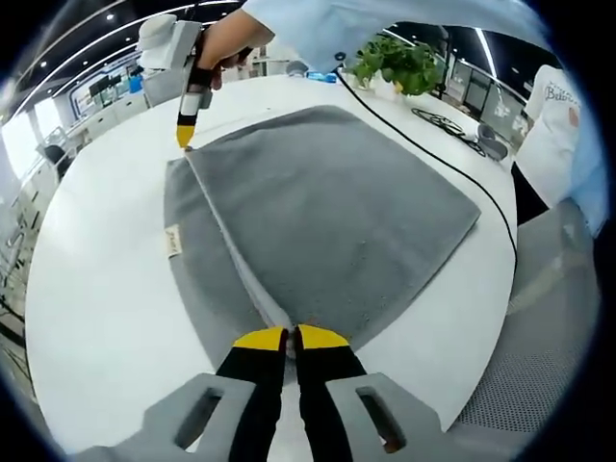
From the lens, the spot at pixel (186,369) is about 10.9 cm away.
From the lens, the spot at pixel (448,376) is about 10.7 cm away.
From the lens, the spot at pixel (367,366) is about 12.1 cm away.
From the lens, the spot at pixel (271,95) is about 52.2 cm away.
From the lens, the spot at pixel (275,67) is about 236.4 cm away.
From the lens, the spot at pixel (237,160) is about 26.1 cm away.
